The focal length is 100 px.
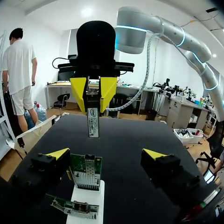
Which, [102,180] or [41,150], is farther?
[41,150]

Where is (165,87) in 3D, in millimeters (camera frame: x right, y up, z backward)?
(1134, 513, -1794)

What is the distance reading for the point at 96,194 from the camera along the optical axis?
0.575ft

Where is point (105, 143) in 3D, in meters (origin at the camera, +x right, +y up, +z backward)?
(-0.025, -0.130, -0.386)

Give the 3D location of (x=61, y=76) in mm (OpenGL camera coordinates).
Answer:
(-1593, 1154, -2685)

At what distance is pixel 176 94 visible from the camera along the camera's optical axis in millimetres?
1782

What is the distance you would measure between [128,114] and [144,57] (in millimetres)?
1776

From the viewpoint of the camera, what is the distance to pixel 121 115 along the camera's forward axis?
99.01 inches

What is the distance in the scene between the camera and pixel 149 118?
2269mm

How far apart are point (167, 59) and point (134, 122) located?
2958 mm

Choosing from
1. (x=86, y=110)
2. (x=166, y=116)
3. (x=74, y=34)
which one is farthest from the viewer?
(x=74, y=34)

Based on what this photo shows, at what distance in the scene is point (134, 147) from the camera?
0.38m

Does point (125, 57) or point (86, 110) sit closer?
point (86, 110)

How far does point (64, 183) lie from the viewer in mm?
195

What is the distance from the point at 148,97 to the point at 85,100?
2874mm

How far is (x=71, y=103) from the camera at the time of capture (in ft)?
9.91

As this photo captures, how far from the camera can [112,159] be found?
0.31m

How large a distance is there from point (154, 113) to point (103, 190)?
7.432 feet

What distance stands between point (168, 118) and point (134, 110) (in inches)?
42.67

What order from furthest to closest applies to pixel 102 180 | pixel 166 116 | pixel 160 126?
pixel 166 116 > pixel 160 126 > pixel 102 180

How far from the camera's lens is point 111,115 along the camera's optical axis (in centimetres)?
231.6

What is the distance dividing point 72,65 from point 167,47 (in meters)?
3.40

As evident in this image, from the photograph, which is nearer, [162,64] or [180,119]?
[180,119]
